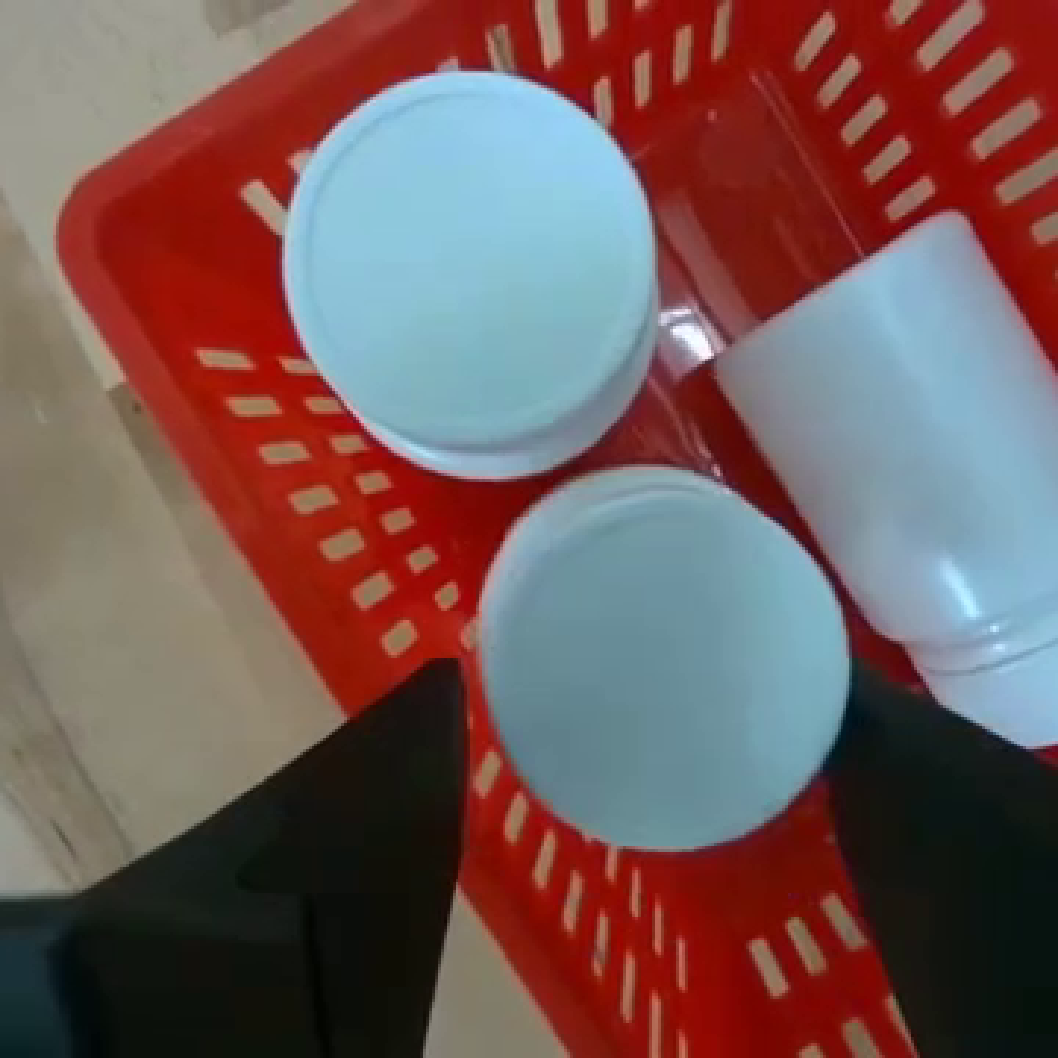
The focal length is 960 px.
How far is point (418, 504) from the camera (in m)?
0.15
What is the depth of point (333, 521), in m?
0.13
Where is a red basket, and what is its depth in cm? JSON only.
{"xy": [818, 119], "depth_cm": 15.5}
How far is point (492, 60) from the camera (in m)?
0.12
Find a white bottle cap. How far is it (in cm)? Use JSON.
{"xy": [471, 239], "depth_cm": 9.3}
